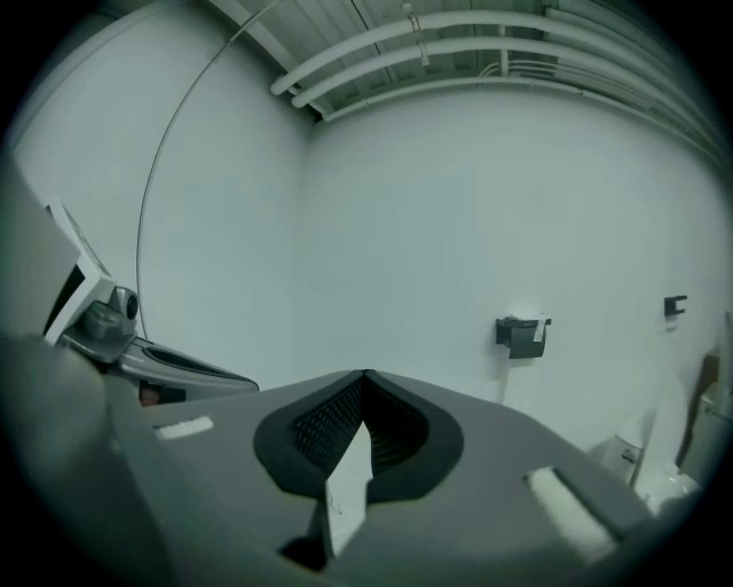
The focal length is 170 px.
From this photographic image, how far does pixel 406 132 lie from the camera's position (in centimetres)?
78.2

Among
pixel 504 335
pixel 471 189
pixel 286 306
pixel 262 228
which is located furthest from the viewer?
pixel 286 306

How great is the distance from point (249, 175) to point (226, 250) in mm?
422

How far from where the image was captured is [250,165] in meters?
0.695

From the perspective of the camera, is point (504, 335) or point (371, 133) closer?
point (504, 335)

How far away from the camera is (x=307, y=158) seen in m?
1.070

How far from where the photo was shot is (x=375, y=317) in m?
0.768

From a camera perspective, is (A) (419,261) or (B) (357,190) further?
(B) (357,190)

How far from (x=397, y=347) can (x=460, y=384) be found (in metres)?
0.303

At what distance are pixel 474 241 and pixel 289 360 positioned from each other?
3.695 feet

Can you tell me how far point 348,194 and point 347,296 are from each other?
56.2 centimetres

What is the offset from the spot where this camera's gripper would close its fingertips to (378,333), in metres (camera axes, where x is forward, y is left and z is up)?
(0.649, -0.059, -0.140)

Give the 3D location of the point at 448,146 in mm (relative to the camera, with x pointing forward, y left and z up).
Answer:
(684, -415, 731)

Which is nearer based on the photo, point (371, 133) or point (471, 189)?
point (471, 189)

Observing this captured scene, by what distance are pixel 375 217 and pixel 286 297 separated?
0.658 m

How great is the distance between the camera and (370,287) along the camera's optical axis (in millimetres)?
789

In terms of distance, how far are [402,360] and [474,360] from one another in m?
0.295

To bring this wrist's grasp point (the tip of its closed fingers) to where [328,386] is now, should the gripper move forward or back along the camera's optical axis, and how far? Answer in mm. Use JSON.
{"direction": "back", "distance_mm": 25}

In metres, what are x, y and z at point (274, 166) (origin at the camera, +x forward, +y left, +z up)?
(0.836, 0.552, 0.735)

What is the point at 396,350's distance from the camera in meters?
0.717

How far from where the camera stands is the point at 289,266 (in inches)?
38.39

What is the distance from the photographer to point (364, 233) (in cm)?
82.4

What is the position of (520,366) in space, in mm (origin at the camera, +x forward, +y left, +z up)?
(477, -559, -278)

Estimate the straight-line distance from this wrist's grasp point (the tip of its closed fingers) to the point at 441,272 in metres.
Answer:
0.659

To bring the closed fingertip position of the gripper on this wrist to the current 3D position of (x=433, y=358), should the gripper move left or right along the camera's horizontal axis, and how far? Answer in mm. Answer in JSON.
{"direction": "right", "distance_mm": 279}

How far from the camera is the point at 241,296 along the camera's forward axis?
0.695 m

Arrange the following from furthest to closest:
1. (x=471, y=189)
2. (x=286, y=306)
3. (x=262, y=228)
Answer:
(x=286, y=306)
(x=262, y=228)
(x=471, y=189)
